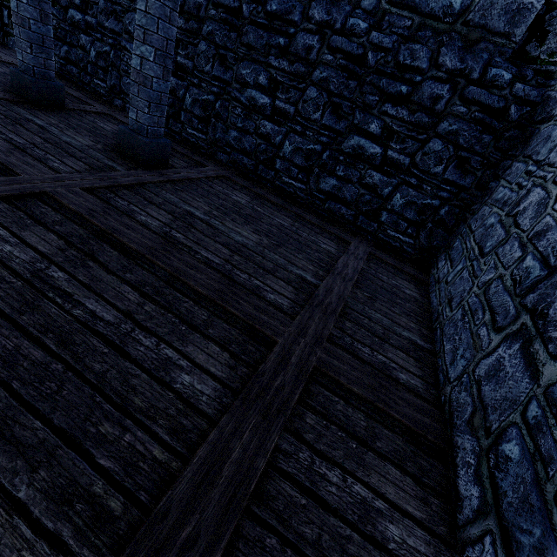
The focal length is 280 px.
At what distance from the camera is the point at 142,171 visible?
390 centimetres

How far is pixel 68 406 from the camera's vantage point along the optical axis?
133cm

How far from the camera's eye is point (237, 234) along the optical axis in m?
3.45

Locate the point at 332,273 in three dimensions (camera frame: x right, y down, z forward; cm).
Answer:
(66, -6, 344)

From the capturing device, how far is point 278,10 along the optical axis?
461 centimetres

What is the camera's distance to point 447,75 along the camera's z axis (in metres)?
4.11

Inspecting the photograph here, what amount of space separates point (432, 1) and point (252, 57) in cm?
286

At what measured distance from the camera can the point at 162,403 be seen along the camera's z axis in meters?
1.50

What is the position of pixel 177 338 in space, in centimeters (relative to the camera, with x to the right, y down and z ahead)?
(-68, 40, 188)

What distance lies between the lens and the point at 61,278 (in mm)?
1939

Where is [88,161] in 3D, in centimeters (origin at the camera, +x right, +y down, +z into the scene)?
(-248, -153, 363)

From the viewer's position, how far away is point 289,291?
2826mm

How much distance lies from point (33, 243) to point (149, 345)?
130cm

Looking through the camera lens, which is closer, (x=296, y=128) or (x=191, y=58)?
(x=296, y=128)

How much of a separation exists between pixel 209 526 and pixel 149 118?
4594 millimetres

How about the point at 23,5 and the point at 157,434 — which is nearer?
the point at 157,434

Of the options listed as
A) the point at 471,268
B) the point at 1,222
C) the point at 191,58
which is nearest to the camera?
the point at 1,222

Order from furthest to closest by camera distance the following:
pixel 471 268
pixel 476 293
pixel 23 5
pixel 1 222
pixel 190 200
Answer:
pixel 23 5
pixel 190 200
pixel 471 268
pixel 476 293
pixel 1 222

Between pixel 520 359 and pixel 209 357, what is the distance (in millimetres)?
1992

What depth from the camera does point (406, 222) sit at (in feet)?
15.9

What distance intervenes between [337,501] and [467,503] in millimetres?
764

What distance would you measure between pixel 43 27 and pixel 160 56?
247cm

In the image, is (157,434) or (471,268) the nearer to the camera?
(157,434)
